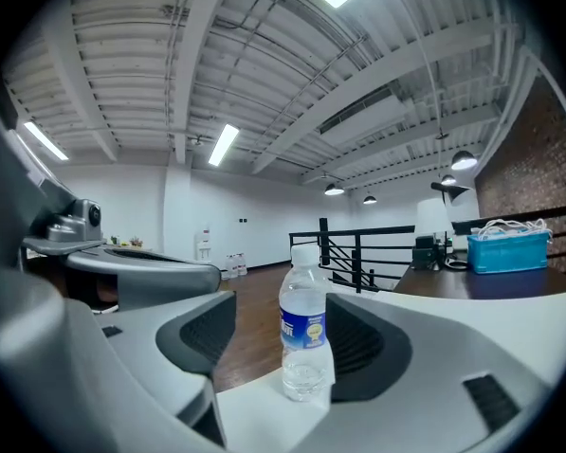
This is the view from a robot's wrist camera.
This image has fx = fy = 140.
Query: Looking at this photo, is the spot at pixel column 170, row 225 farther from the camera than the spot at pixel column 324, row 117? Yes or no?
Result: Yes.
Query: Which is nearer in depth, the spot at pixel column 271, row 269 or the spot at pixel column 339, row 173?
Result: The spot at pixel column 271, row 269.
Query: How far is the spot at pixel column 242, row 226 from me, looking through this camera, in feet?
Result: 11.0 ft.
